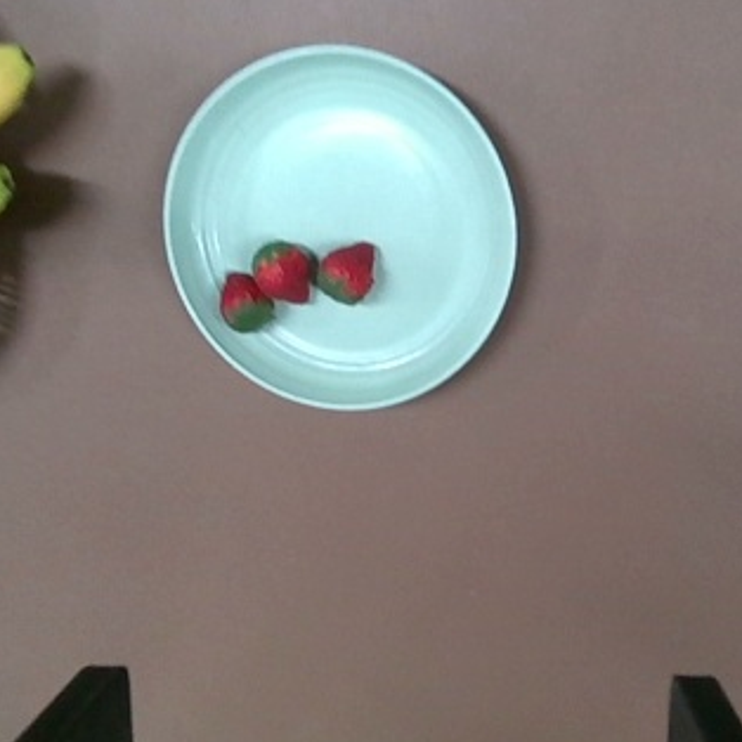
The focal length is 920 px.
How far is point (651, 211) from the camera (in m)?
0.497
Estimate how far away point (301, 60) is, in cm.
48.1
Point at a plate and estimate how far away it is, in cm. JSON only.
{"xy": [407, 135], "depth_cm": 49.9}
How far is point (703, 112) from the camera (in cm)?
47.8
